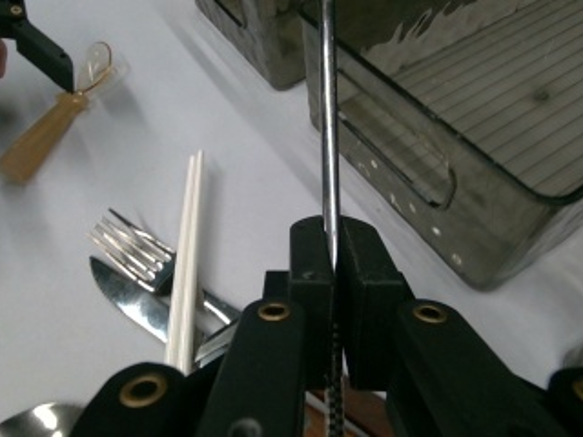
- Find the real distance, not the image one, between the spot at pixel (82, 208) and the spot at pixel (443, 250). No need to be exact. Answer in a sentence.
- The distance of the spot at pixel (82, 208) from the spot at pixel (443, 250) is about 21 centimeters.
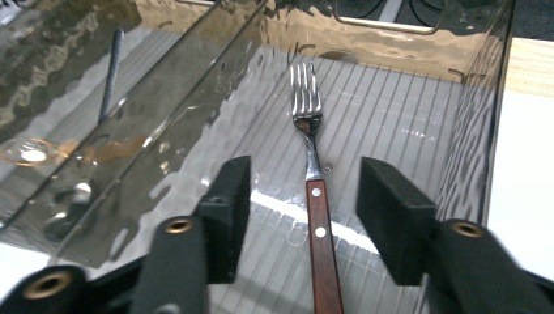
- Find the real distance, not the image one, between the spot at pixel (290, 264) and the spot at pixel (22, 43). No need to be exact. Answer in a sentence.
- The distance of the spot at pixel (290, 264) from the spot at pixel (22, 43) is about 29 centimeters.
